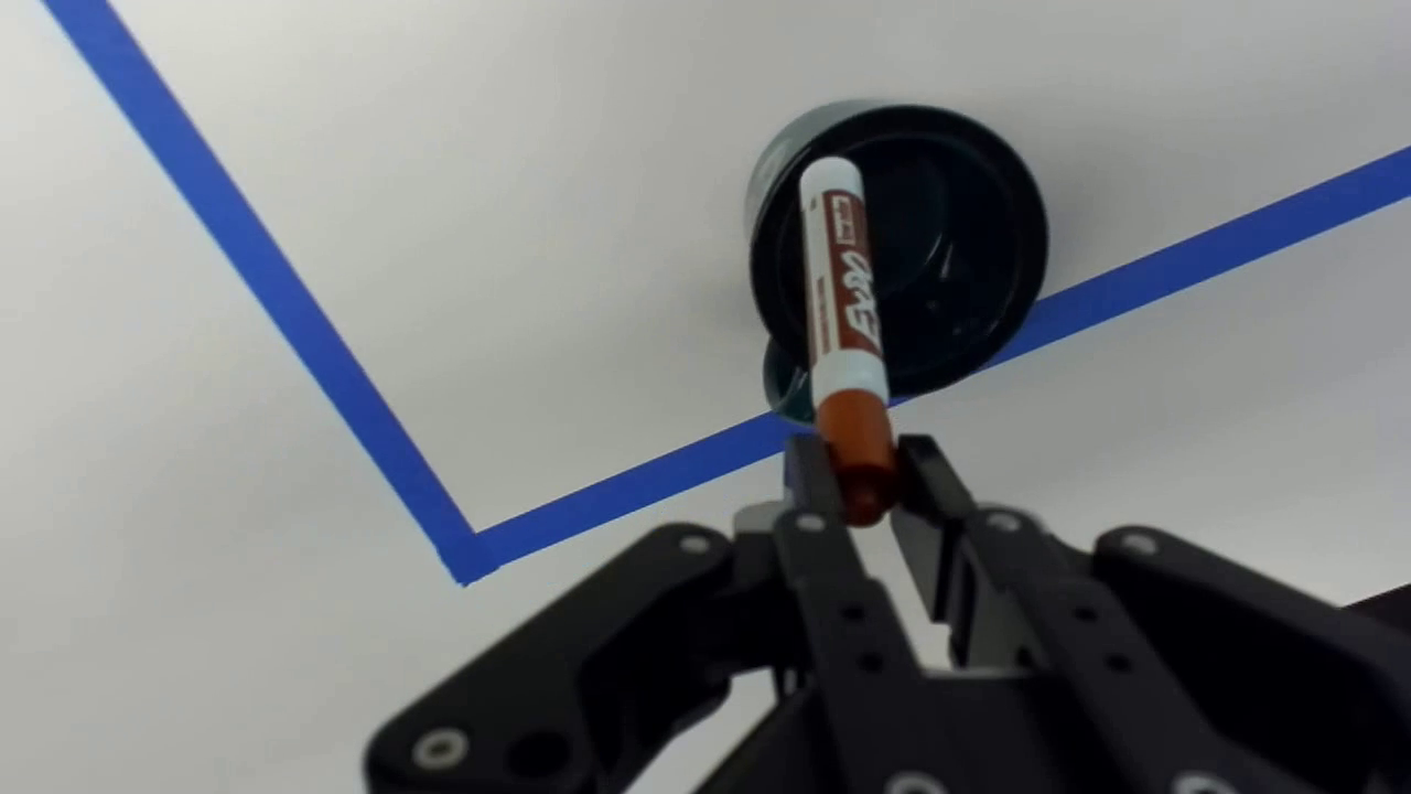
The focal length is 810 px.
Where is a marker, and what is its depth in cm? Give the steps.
Pixel: (843, 270)
Endpoints: (808, 345), (881, 338)
Size in the image = √((881 - 808)² + (345 - 338)²) = 73 px
Actual size ≈ 1.8 cm
Distance from the camera = focal length × actual size / size in the image = 810 × 1.8 / 73 = 20.0 cm
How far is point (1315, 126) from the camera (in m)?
0.360
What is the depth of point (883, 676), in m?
0.086
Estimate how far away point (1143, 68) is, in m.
0.346
